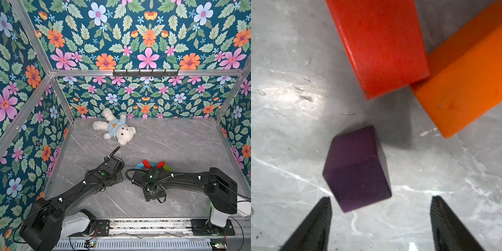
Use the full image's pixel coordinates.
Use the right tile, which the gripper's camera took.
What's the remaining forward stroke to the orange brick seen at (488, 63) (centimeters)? 1.4 centimeters.
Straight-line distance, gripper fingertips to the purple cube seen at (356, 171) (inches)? 1.0 inches.
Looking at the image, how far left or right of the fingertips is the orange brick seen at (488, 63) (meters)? Right 0.049 meters.
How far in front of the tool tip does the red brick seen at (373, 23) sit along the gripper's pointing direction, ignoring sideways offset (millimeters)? 7 millimeters.
